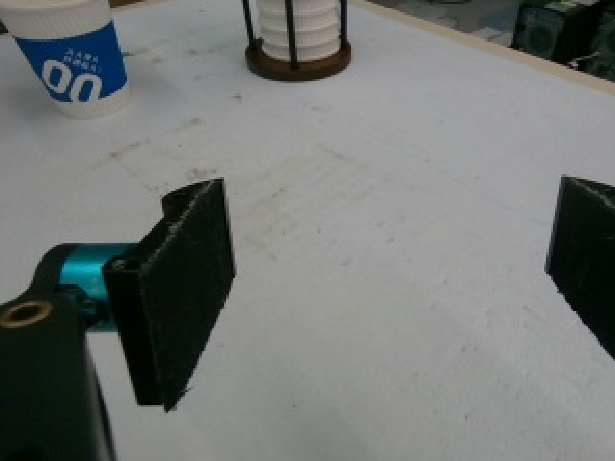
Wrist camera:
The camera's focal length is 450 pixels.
Question: How much distance separates the camera from the cup at (65, 50)?
Answer: 355 millimeters from the camera.

Question: For this image, is the surface at (584, 364) less than 100 millimeters away from the camera?
Answer: no

Question: Depth estimate for the surface at (11, 59), please.
Answer: Roughly 501 millimeters from the viewpoint.

Question: is the surface at (75, 19) further away than 150 millimeters from cam
Answer: yes

